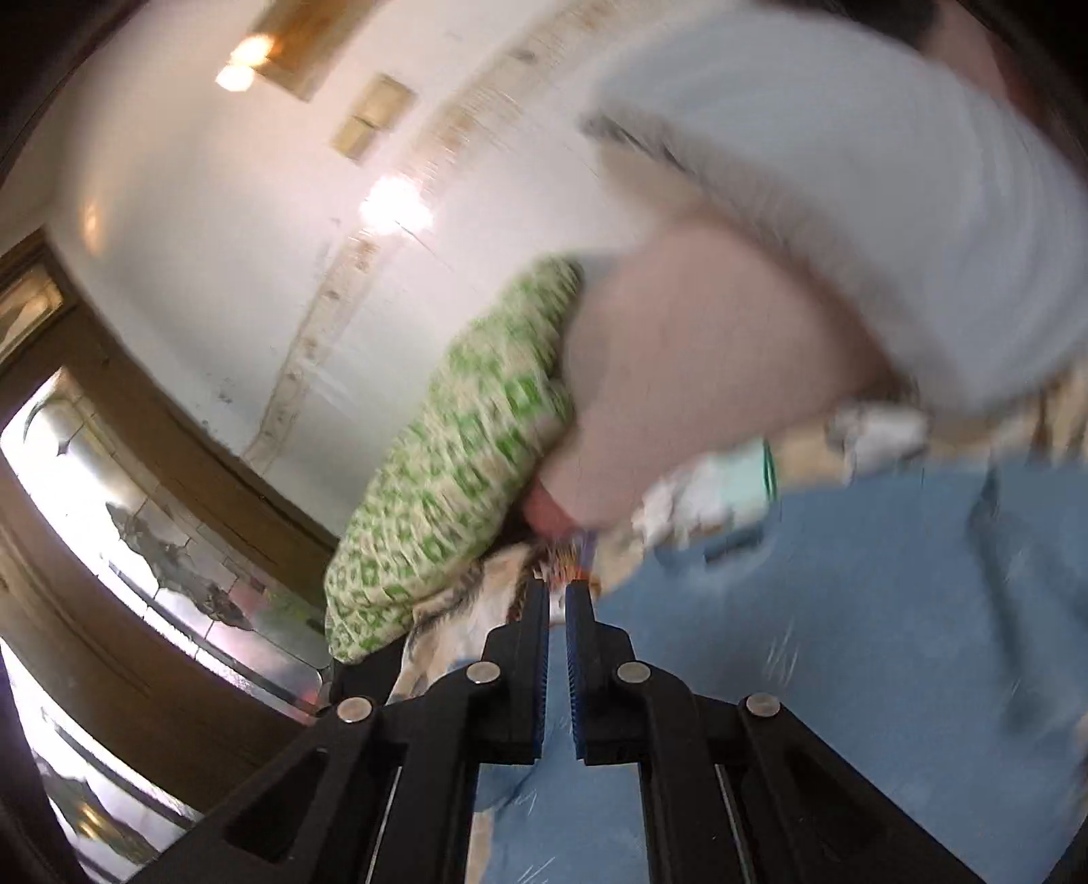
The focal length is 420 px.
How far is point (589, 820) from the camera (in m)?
0.230
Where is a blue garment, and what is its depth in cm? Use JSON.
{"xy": [867, 590], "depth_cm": 20.7}
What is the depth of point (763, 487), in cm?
33.0
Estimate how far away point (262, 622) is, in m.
0.944
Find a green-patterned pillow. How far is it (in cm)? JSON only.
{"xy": [447, 483], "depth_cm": 49.0}
